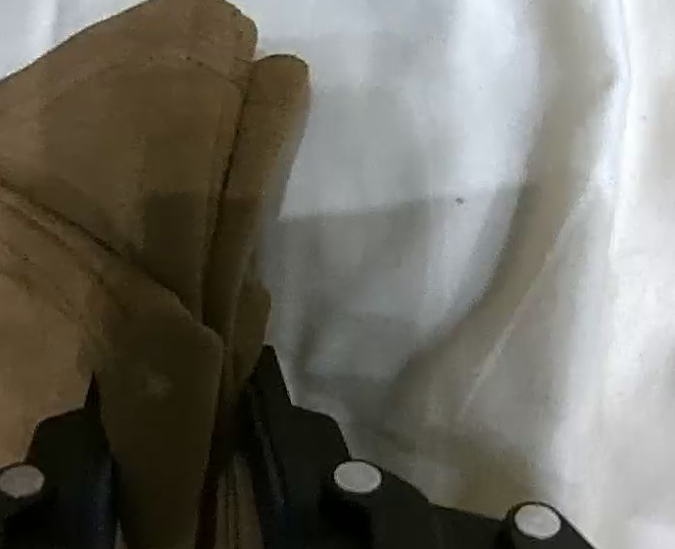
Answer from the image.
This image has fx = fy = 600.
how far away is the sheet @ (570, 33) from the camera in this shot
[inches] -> 4.0 inches
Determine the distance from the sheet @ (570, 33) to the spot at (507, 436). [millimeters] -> 74 millimeters
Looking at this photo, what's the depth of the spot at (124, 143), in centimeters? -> 12.7 centimeters
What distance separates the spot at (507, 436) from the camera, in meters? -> 0.108 meters
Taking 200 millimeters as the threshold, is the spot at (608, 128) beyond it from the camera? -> No
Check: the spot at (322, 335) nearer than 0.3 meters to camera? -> Yes
